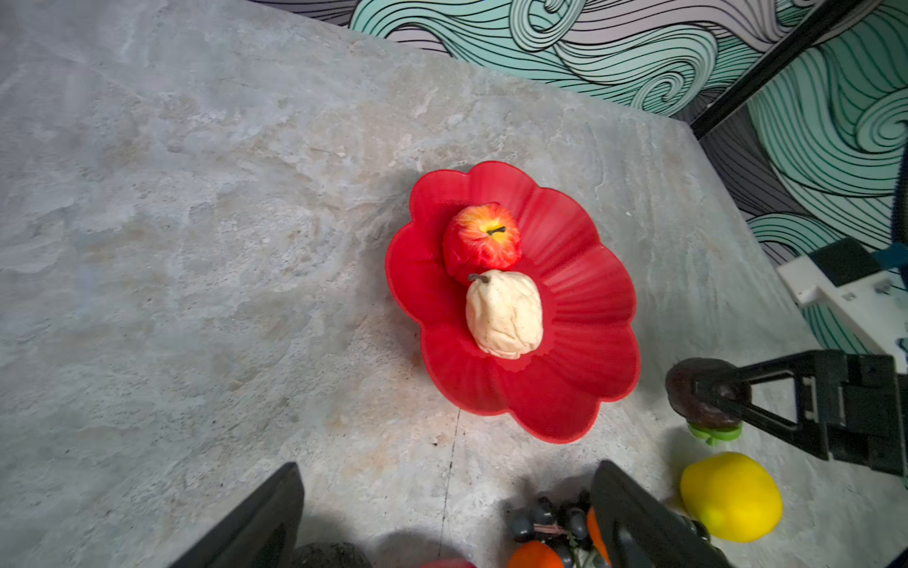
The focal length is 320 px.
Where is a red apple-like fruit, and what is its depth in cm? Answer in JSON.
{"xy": [480, 241], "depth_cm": 26.5}
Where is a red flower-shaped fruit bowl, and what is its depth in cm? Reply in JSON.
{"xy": [581, 369], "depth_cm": 30.3}
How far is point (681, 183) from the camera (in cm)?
57.0
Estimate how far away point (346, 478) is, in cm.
22.4
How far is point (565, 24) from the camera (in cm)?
50.4
